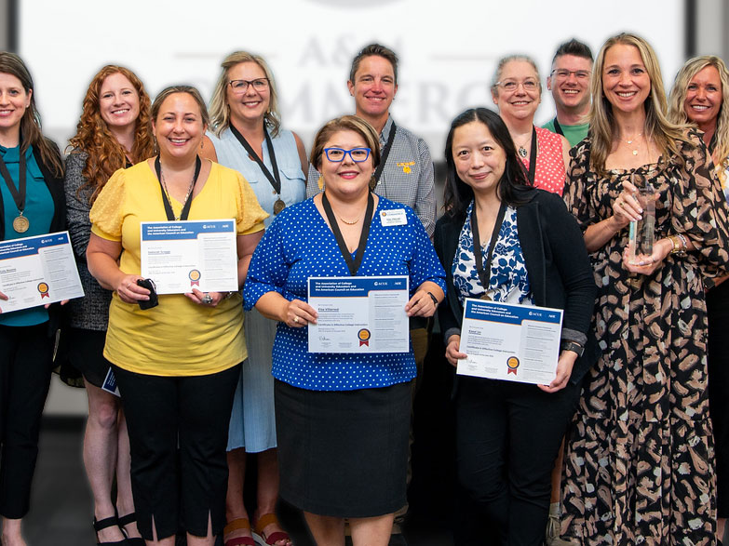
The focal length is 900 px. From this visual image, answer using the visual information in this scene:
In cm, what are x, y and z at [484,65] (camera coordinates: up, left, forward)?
(112, -65, 482)

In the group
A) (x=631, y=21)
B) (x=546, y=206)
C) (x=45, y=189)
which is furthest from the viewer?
(x=631, y=21)

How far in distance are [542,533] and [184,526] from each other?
111 centimetres

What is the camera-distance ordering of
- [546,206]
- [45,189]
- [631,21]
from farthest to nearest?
[631,21], [45,189], [546,206]

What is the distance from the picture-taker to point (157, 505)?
281cm

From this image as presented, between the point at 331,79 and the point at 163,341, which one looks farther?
the point at 331,79

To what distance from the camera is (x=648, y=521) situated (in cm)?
254

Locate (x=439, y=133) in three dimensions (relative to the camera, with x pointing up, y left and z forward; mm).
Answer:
(765, -416, 4890)

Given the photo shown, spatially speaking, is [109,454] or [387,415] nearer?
[387,415]

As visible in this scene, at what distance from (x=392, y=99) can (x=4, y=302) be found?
151 centimetres

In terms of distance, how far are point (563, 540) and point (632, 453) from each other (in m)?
0.39

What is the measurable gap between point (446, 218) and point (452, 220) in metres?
0.03

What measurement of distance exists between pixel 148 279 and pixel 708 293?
1743mm

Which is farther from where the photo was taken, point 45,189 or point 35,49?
point 35,49

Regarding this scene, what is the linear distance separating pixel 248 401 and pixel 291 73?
2.32 metres

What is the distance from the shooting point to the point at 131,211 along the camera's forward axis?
2691mm

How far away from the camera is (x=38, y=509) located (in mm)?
3845

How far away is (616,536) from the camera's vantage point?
8.40 ft

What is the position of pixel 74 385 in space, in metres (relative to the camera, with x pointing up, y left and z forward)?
(-0.42, 1.06, 3.37)

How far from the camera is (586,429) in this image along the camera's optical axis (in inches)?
102

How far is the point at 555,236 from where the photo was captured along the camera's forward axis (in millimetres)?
2477

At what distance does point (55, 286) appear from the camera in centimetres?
288

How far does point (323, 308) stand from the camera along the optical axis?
242 cm
